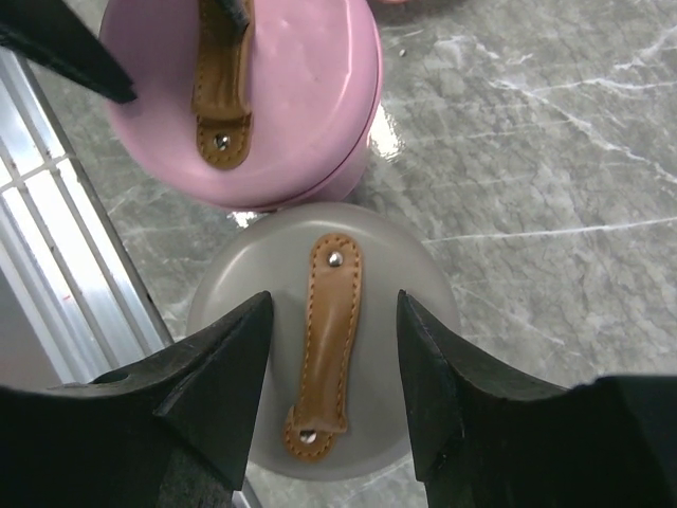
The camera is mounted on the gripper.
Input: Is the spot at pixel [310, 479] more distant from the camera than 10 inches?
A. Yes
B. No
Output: B.
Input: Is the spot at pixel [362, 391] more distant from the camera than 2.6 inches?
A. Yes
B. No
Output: A.
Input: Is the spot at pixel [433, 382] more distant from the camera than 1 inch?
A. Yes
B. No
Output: A.
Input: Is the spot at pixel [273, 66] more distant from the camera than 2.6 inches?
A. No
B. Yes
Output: B.
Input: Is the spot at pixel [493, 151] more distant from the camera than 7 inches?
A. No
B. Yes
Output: B.
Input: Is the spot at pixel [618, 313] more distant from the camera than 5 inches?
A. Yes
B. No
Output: A.
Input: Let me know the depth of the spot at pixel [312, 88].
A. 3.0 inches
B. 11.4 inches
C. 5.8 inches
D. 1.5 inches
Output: C.
